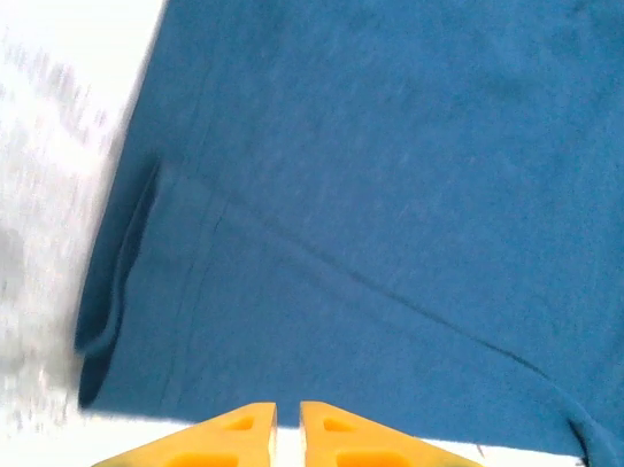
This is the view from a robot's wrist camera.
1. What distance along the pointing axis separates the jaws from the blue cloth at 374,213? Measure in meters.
roughly 0.125 meters
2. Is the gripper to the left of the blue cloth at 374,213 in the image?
yes
